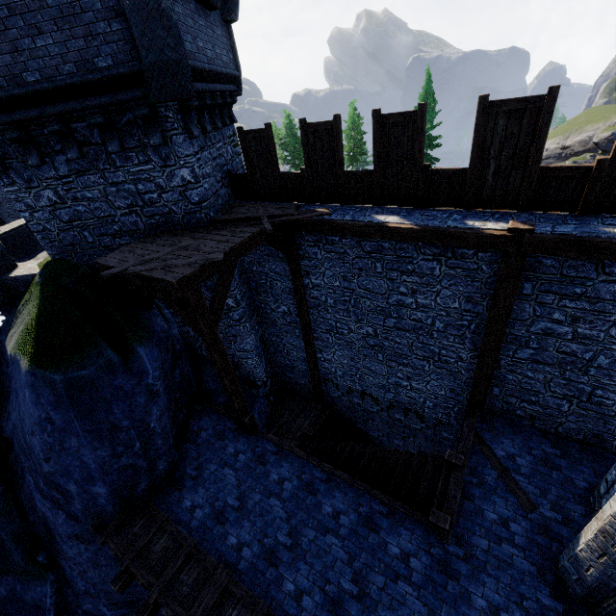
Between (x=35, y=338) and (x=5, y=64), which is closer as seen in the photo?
(x=5, y=64)

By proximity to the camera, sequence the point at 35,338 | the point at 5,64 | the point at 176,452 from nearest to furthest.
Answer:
the point at 5,64, the point at 35,338, the point at 176,452

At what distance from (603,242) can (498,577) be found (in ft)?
19.8

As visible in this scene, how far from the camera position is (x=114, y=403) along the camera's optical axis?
22.6ft

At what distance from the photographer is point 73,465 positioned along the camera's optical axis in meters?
7.14

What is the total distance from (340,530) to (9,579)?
9.81m

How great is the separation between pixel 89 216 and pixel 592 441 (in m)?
13.3

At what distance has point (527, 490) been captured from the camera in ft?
21.5

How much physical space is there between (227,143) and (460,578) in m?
12.3

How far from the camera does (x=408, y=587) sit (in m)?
5.57

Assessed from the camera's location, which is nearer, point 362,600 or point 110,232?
point 362,600

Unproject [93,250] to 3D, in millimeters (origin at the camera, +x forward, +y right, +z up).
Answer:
(8516, -5921, 1583)

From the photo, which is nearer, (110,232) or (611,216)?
(611,216)

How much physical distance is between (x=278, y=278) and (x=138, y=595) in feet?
31.3

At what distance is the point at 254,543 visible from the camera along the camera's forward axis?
6477 mm

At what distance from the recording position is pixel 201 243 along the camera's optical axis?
6961 millimetres

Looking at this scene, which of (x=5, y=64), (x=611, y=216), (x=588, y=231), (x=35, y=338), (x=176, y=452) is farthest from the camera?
(x=176, y=452)

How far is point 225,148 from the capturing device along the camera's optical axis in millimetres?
9648

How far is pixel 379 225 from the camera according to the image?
672cm

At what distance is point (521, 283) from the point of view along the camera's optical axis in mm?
5965

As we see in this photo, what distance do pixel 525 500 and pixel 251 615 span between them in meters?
5.80

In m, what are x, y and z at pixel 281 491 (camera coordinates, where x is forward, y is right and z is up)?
(7.25, -0.62, -4.32)

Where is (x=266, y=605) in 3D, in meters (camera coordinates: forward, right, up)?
(5.59, -0.76, -5.40)
